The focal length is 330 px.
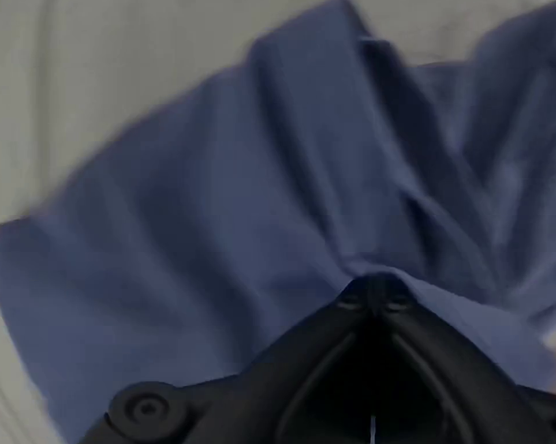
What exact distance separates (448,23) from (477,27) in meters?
0.018

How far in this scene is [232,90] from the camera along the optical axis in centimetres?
14.4

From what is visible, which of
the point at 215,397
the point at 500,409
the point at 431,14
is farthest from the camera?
the point at 431,14

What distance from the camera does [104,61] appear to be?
15.6 centimetres

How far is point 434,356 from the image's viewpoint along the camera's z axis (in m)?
0.065

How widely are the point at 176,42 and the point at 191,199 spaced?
0.081 meters

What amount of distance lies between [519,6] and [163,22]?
0.214 m

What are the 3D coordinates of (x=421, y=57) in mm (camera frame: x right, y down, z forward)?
(68, -80, 135)

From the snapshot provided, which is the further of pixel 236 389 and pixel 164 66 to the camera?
pixel 164 66

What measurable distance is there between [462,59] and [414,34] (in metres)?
0.029

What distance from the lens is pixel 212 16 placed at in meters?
0.149

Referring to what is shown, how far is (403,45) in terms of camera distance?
13.6 cm

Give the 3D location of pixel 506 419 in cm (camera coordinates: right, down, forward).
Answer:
(3.6, 3.9, 4.4)

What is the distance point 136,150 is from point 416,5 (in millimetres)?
164

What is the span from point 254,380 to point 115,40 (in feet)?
0.590

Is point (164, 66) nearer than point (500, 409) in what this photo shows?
No

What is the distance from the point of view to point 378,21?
0.138 metres

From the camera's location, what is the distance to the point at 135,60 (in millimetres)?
153

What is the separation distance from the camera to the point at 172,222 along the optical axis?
5.95 inches

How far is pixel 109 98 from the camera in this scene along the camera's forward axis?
154 mm

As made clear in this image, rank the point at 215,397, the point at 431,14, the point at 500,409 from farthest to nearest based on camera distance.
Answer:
the point at 431,14 → the point at 215,397 → the point at 500,409

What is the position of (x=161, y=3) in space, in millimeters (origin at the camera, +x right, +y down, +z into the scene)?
(-75, -115, 154)
